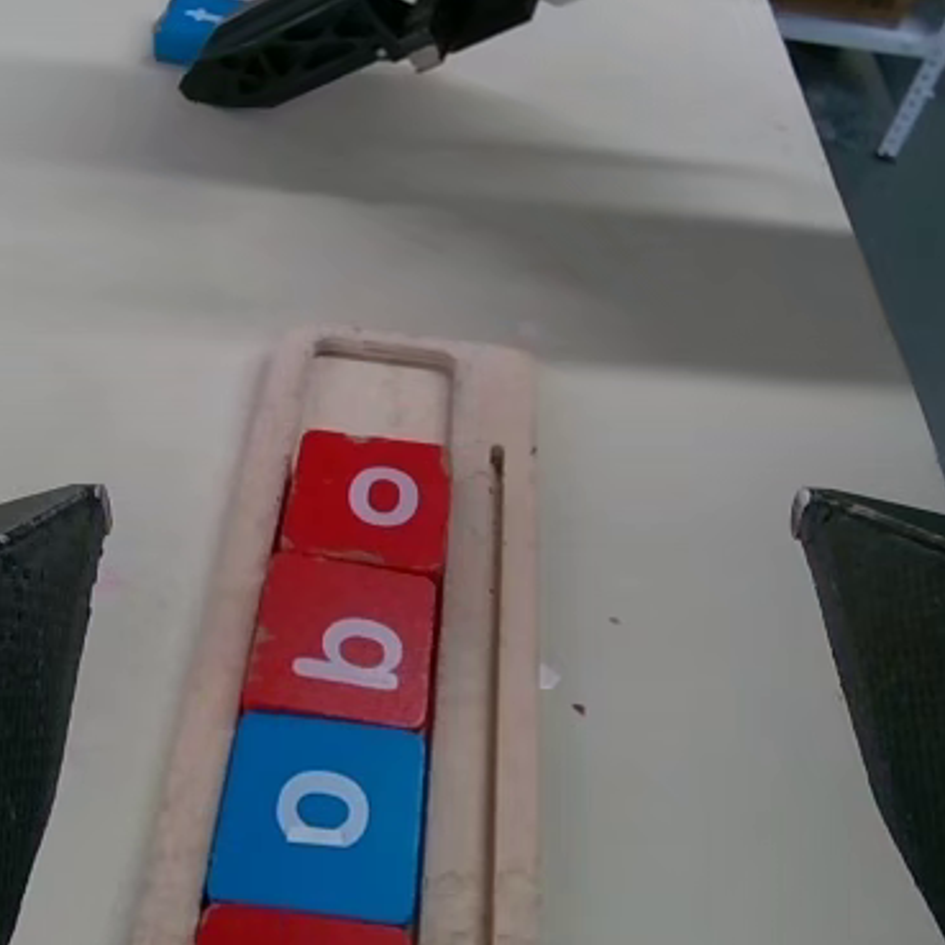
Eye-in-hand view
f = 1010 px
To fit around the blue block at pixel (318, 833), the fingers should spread 2.9 cm.
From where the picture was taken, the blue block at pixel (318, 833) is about 14.3 cm away.
